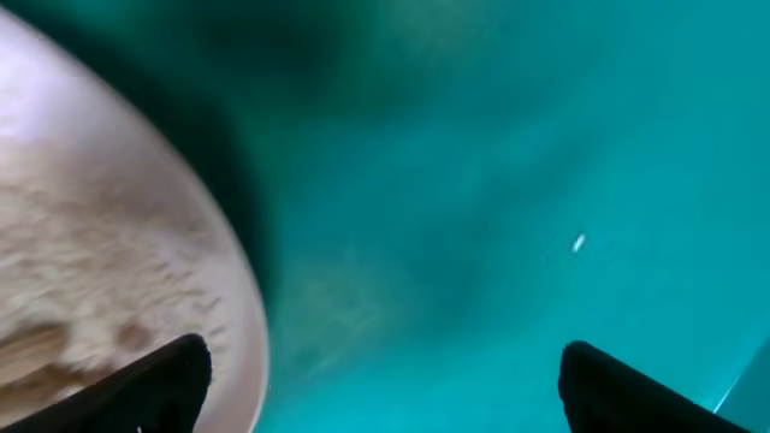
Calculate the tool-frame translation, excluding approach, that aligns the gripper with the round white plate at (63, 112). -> left by 7.3 centimetres, up by 5.5 centimetres
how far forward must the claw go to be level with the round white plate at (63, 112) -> about 1.9 centimetres
